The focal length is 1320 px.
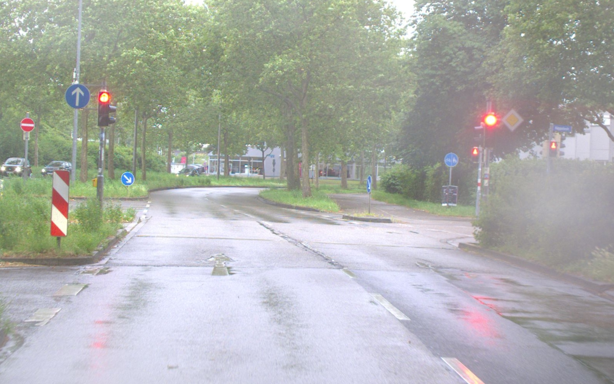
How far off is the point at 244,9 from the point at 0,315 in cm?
5347

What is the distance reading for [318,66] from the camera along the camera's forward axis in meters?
63.6

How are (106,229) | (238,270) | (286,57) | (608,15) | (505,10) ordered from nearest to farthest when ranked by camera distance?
(238,270) < (106,229) < (608,15) < (286,57) < (505,10)

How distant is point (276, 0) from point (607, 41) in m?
16.2

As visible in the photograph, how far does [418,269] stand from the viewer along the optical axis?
20791 millimetres

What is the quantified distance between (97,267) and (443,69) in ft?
159

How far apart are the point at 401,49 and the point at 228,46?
9.01 meters

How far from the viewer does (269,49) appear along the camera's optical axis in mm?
63567

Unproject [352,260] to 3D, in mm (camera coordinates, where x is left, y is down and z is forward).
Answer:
(-778, 1150, 22397)

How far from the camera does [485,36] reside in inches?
2688

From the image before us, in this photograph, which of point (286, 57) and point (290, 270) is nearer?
point (290, 270)

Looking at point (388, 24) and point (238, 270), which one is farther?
point (388, 24)

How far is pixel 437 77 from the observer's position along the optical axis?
66.4 metres

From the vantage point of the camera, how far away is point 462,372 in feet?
33.3

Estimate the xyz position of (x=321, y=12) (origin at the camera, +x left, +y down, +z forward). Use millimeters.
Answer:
(-738, -9056, 66868)

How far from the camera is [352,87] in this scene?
63.0 m

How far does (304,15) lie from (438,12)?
1334 cm

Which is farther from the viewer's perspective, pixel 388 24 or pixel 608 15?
pixel 388 24

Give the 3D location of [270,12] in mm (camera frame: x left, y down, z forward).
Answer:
(1740, -8328, 61795)

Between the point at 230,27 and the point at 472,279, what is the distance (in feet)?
163

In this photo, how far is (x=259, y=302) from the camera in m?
15.0

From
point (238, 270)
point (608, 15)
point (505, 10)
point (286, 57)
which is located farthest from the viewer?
point (505, 10)

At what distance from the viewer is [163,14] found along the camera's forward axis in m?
62.5
